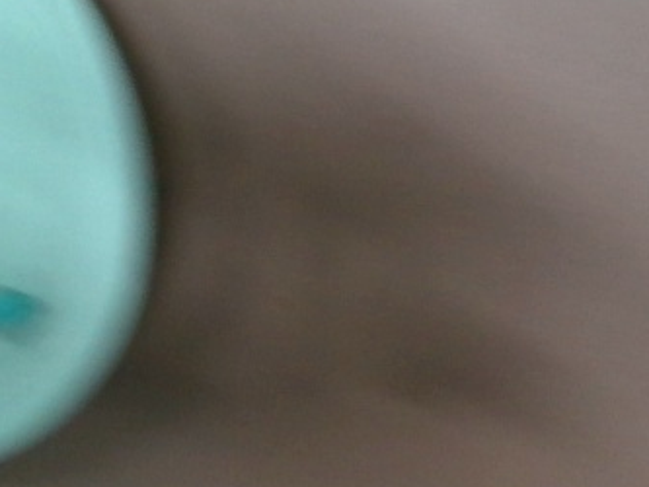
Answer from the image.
Question: Where in the image do you see a green plate, and how far from the camera (in centimetres)?
Answer: <41, 106>, 23 cm

